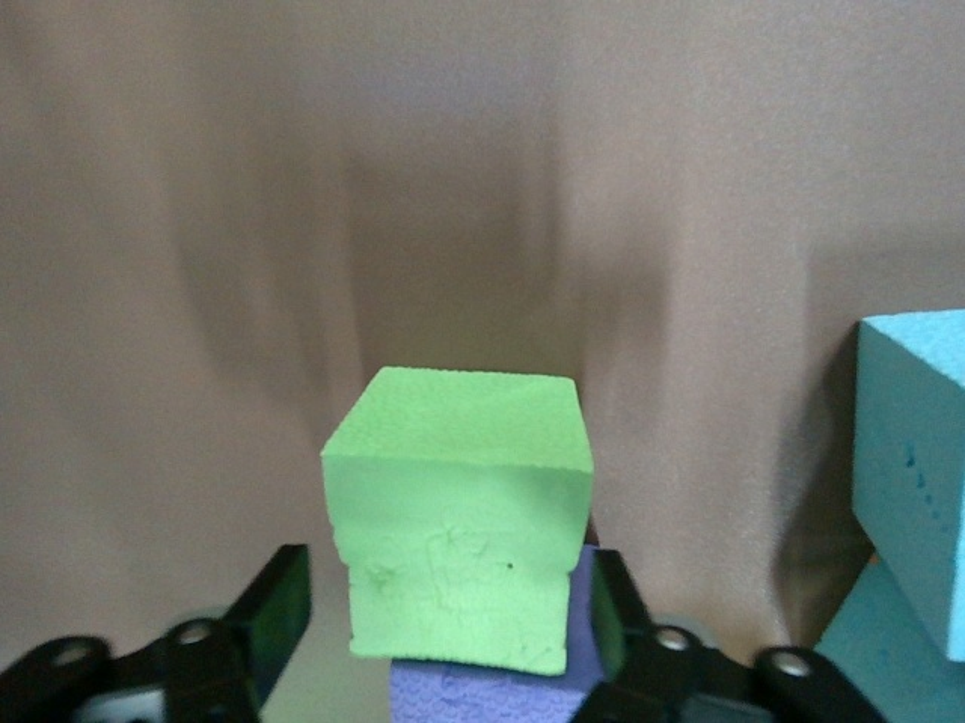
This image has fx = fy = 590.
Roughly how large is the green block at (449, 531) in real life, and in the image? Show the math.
Physical span ≈ 7.9 cm
Opposite edges: (437, 658), (466, 372)
Span in pixels = √((466 − 437)² + (658 − 372)²) = 287 px
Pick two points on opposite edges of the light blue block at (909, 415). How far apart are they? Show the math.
Physical span ≈ 7.1 cm
Opposite edges: (909, 314), (909, 598)
Span in pixels = 598 − 314 = 284 px
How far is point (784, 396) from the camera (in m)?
0.17
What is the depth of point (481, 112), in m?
0.16
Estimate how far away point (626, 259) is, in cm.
16.6
